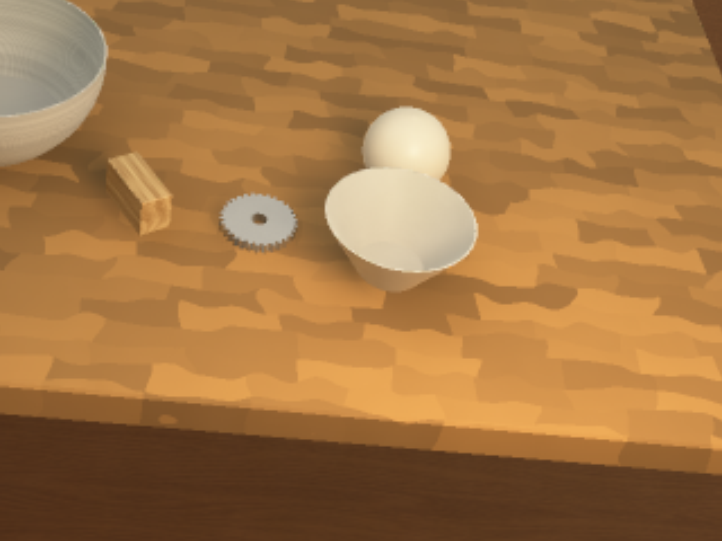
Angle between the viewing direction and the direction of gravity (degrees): 47°
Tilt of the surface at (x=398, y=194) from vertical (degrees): 31°
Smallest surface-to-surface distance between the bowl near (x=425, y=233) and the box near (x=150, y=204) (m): 0.11 meters
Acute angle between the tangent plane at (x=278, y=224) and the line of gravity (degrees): 90°
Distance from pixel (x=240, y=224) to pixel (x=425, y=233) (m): 0.13 meters
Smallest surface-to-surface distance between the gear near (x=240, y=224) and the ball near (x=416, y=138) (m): 0.07 meters
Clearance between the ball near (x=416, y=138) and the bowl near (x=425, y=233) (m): 0.01 meters
